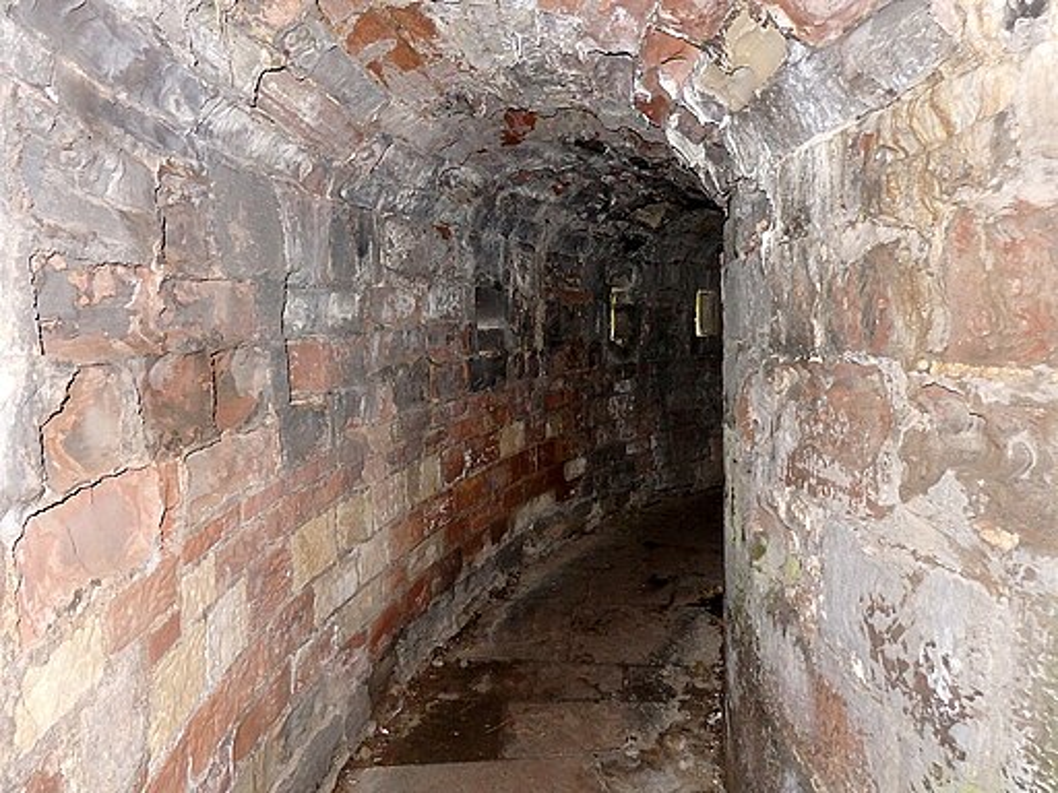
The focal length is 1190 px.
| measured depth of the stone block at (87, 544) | 216 centimetres. |
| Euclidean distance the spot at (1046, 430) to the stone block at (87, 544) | 163 centimetres. |
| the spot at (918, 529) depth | 200 centimetres. |
